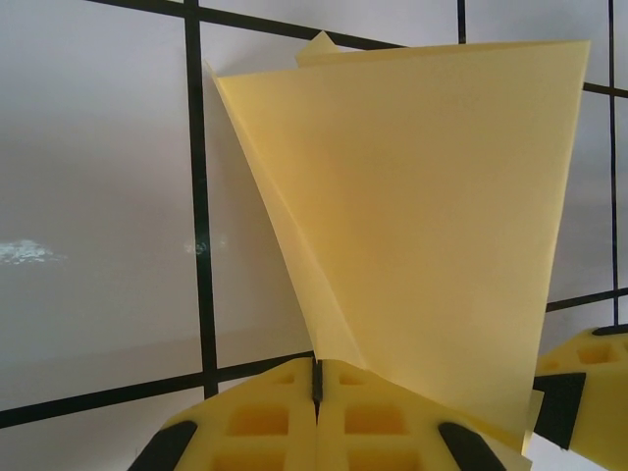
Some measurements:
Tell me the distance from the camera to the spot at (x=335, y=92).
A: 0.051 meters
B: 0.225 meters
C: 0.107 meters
C
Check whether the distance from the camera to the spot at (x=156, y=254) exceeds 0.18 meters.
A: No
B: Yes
A
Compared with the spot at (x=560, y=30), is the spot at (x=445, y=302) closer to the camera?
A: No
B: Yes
B
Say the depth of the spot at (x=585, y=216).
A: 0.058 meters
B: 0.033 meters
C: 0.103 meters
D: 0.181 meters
D
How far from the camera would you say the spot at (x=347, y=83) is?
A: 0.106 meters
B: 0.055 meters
A
